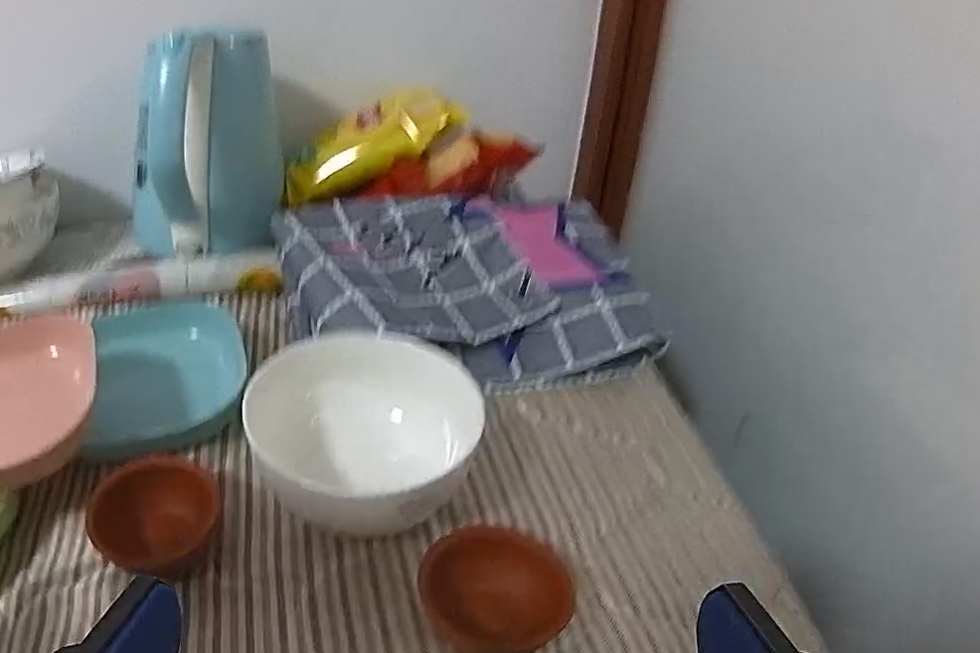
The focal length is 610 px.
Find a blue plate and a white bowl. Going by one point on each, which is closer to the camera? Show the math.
Blue plate: at (170, 366), depth ≈ 39.3 cm
White bowl: at (364, 428), depth ≈ 34.6 cm
Compare the depths: 34.6 < 39.3
Closer: white bowl
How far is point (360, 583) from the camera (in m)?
0.291
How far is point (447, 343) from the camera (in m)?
0.423
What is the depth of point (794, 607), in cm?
29.8
